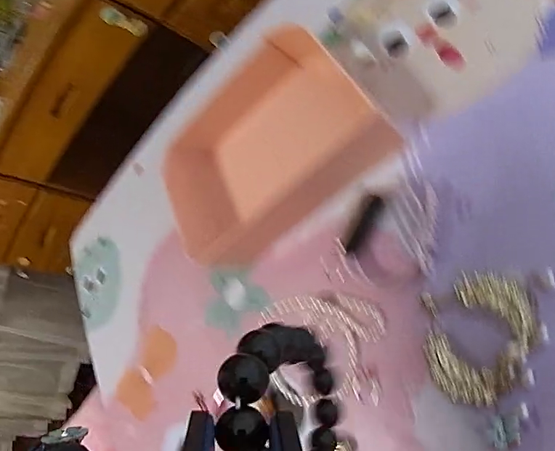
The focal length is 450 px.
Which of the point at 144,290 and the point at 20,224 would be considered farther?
the point at 20,224

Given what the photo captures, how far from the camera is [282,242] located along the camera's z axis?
336mm

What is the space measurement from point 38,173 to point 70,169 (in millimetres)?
127

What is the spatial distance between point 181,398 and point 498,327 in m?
0.275

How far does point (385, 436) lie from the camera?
24.9cm

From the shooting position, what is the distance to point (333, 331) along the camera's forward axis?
292mm

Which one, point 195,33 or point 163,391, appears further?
point 195,33

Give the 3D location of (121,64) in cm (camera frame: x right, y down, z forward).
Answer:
(-30.7, -34.1, 83.6)

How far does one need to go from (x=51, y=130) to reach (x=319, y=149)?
77.4cm

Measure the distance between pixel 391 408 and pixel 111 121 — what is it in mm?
1248

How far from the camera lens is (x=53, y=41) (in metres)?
0.724

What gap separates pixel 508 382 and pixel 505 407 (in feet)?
0.047

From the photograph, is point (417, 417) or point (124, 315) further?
point (124, 315)

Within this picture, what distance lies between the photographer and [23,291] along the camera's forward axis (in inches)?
48.23

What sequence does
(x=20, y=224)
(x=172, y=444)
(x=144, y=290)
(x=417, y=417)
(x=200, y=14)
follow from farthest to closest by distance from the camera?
(x=20, y=224) > (x=200, y=14) > (x=144, y=290) > (x=172, y=444) > (x=417, y=417)

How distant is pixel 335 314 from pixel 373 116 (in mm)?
132

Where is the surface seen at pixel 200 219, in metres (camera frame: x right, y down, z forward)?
(-0.064, -0.005, 0.372)

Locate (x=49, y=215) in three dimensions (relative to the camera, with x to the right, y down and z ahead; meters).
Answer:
(-0.595, -0.046, 1.069)

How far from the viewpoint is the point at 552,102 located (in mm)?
231

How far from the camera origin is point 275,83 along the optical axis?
37.1cm

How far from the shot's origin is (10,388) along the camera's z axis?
141.2 cm

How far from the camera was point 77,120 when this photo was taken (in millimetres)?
892

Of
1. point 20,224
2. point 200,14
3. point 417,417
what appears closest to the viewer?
point 417,417
